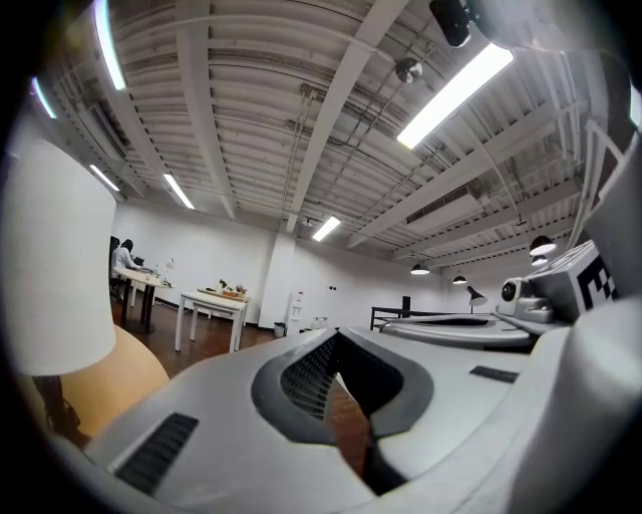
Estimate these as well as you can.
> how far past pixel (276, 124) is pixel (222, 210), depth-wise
1.86 meters.
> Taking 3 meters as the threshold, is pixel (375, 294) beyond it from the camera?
Yep.
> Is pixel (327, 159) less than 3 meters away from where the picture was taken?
Yep.
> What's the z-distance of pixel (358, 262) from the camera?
That's 4.54 meters.
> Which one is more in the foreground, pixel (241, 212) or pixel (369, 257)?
Pixel (241, 212) is closer to the camera.
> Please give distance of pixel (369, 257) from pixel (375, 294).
roughly 1.19 meters
